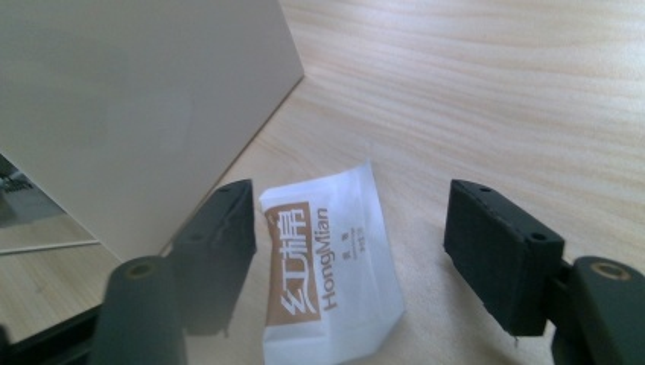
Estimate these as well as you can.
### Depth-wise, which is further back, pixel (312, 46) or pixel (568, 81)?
Between pixel (312, 46) and pixel (568, 81), the object deeper in the scene is pixel (312, 46).

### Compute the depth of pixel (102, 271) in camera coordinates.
Pixel (102, 271) is at a depth of 14.8 centimeters.

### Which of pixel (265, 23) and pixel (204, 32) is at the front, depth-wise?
Between pixel (265, 23) and pixel (204, 32), the lens is nearest to pixel (204, 32).

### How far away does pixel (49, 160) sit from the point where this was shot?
Measured from the camera, pixel (49, 160) is 9.5 centimeters away.

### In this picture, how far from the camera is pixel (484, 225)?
The depth of pixel (484, 225) is 7.7 centimeters.

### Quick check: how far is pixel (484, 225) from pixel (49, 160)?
Between pixel (484, 225) and pixel (49, 160), the distance is 11.9 centimeters.

